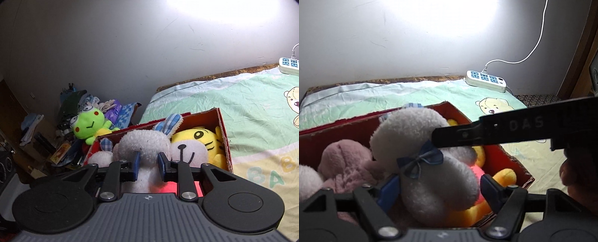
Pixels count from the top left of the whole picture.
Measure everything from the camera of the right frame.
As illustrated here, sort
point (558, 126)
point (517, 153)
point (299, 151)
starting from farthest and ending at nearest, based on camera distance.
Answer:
point (517, 153)
point (299, 151)
point (558, 126)

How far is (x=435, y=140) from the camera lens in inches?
6.11

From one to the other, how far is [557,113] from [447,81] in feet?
2.10

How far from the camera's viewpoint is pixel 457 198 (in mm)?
146

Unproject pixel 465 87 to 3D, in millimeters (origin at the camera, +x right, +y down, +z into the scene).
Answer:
(64, -127, 687)

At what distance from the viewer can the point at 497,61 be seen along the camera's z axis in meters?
0.89

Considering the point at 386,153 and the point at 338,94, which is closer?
the point at 386,153

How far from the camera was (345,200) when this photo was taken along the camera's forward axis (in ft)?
0.28

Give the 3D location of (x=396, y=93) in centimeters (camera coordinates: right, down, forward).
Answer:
(-16.3, -8.8, 56.6)

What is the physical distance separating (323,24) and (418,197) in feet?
1.93

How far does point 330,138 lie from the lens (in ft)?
0.68

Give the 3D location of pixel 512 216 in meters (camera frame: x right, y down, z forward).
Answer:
(0.027, 0.040, 0.068)

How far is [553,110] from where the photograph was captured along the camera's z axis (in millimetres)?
87

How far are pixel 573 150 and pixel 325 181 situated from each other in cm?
22.9

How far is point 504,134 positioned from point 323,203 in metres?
0.11

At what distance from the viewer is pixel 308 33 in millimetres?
412

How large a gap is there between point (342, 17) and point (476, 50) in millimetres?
565

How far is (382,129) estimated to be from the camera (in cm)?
16.3

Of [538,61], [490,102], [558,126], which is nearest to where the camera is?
[558,126]

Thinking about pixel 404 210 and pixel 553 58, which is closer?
pixel 404 210

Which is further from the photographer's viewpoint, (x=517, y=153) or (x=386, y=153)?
(x=517, y=153)

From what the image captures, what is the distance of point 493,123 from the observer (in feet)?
0.35

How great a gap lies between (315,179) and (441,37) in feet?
2.16
